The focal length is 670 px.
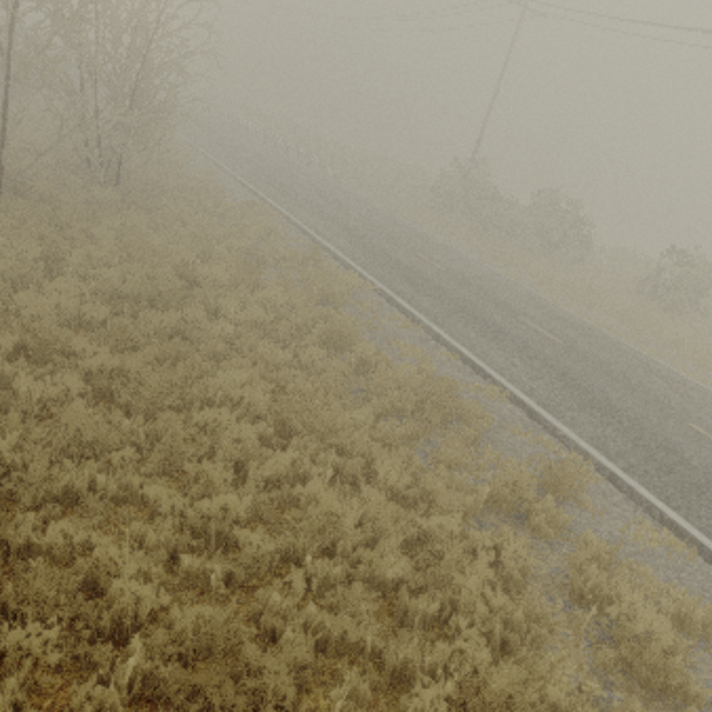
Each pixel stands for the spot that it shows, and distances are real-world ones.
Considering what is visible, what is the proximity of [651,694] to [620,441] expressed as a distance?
5.91 metres

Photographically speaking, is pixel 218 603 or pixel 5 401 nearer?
pixel 218 603

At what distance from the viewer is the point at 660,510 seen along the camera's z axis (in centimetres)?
1019

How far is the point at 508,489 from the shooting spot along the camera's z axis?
9.09m

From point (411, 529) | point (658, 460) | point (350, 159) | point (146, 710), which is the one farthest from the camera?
point (350, 159)

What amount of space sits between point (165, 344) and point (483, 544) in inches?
216

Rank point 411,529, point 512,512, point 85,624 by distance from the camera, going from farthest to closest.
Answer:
1. point 512,512
2. point 411,529
3. point 85,624

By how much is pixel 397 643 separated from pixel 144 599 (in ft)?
7.47

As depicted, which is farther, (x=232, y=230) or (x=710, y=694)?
(x=232, y=230)

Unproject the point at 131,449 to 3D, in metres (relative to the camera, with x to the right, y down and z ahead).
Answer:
(-2.58, 1.05, 8.09)

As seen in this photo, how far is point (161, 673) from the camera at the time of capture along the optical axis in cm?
564

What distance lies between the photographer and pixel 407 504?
9104mm

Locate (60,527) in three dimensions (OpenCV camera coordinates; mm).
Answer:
(-2739, 1563, 6614)

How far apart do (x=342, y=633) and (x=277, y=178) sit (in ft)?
91.1

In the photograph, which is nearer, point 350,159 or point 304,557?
point 304,557

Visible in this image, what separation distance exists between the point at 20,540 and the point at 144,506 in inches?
59.1

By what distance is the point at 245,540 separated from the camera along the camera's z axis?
7.07m

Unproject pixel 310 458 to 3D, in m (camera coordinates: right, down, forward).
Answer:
(-0.58, 1.33, 9.26)

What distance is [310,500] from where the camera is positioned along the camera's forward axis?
8128 mm
